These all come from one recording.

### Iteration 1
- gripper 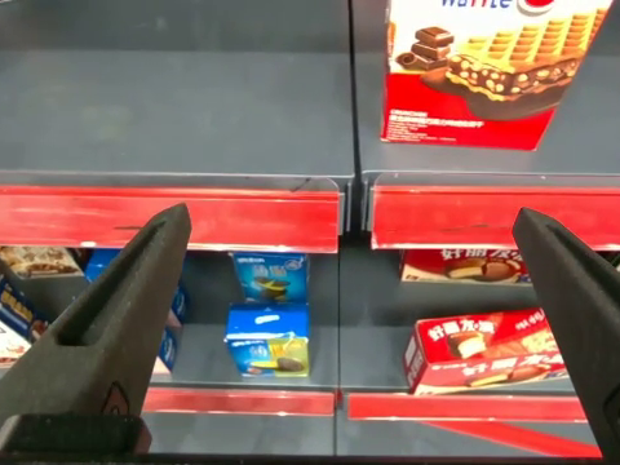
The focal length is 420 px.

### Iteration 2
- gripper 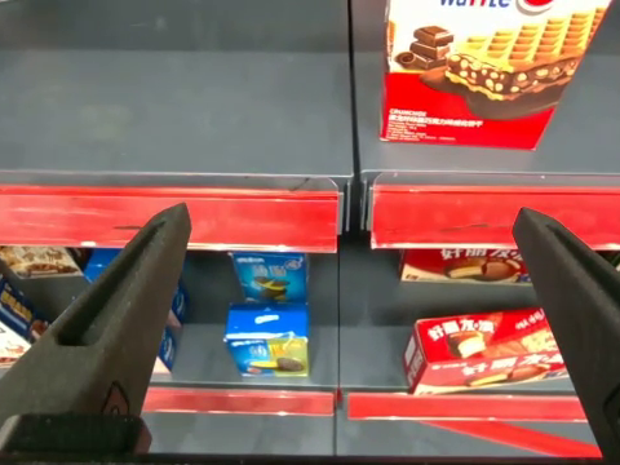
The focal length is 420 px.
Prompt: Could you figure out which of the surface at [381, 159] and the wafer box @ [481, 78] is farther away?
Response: The surface at [381, 159].

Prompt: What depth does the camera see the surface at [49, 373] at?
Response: 71 mm.

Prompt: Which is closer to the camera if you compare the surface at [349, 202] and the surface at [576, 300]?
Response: The surface at [576, 300].

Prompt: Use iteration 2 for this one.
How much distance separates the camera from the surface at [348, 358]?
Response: 600 mm.

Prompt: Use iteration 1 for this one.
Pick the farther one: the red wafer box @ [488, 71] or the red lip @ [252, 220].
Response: The red lip.

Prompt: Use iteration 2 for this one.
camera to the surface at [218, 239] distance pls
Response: 264 mm.

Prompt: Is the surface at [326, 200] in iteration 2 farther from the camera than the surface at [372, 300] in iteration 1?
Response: No.

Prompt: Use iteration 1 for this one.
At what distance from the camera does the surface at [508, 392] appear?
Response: 562 mm.

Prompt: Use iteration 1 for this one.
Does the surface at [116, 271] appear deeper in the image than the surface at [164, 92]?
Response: No.

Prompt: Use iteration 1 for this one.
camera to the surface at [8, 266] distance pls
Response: 665 mm.

